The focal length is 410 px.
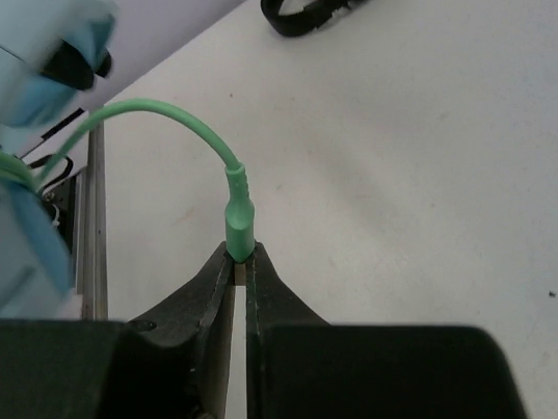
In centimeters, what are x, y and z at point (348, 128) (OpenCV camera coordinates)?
(6.5, -7.6, 38.4)

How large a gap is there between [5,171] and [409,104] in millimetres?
327

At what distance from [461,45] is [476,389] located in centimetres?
41.3

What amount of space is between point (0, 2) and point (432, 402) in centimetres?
14.1

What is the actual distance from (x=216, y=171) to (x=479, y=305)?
0.946 ft

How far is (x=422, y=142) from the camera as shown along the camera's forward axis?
1.093ft

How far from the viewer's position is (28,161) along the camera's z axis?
722 mm

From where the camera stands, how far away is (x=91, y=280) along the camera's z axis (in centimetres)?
44.0

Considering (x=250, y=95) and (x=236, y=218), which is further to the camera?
(x=250, y=95)

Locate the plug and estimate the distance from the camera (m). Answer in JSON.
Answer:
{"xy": [238, 224], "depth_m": 0.127}

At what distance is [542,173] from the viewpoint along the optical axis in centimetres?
27.2

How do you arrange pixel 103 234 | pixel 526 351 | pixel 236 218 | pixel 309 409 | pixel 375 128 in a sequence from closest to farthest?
pixel 309 409
pixel 236 218
pixel 526 351
pixel 375 128
pixel 103 234

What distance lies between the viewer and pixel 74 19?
0.434 feet

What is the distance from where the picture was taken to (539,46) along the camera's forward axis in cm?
33.7

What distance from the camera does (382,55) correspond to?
0.425 metres

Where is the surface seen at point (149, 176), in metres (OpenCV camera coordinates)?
(-0.162, -0.041, 0.500)

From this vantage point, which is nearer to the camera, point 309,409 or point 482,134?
point 309,409

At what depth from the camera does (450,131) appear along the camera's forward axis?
32.7 cm
